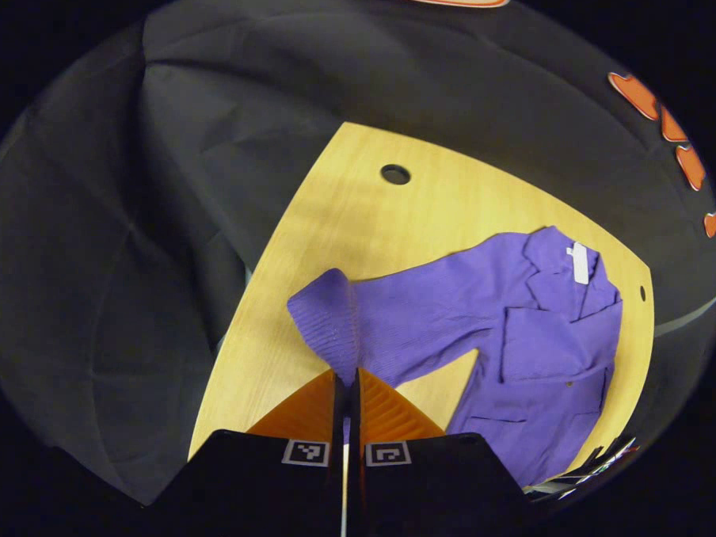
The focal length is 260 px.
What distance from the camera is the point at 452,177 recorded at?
0.433 m

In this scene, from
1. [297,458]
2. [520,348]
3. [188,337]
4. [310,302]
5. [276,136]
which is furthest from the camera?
[188,337]

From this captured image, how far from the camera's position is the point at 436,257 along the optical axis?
362 mm

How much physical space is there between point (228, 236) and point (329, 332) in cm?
73.0

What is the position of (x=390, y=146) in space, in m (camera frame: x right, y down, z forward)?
(0.067, -0.277, 0.451)

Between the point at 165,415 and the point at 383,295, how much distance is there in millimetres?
778

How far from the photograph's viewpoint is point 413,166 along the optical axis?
0.435 metres

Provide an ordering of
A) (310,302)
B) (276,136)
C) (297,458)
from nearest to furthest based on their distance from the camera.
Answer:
(297,458), (310,302), (276,136)

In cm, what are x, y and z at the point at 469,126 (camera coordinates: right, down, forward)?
(21.7, -30.8, 37.9)

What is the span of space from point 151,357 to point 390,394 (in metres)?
0.638

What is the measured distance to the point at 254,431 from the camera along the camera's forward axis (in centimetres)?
7.3

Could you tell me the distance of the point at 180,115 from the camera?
0.376 metres

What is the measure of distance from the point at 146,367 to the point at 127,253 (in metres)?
0.321

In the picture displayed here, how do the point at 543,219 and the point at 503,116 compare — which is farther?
the point at 543,219

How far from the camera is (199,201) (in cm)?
59.1

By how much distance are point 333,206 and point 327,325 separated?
271 mm

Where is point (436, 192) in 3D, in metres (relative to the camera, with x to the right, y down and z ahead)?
(0.138, -0.151, 0.414)

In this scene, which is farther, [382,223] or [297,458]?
[382,223]

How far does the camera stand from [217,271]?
2.529ft

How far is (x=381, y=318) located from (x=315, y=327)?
17.1 centimetres

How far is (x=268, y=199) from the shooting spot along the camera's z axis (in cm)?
66.0

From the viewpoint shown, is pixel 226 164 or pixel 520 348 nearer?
pixel 520 348

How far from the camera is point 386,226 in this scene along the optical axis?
376mm
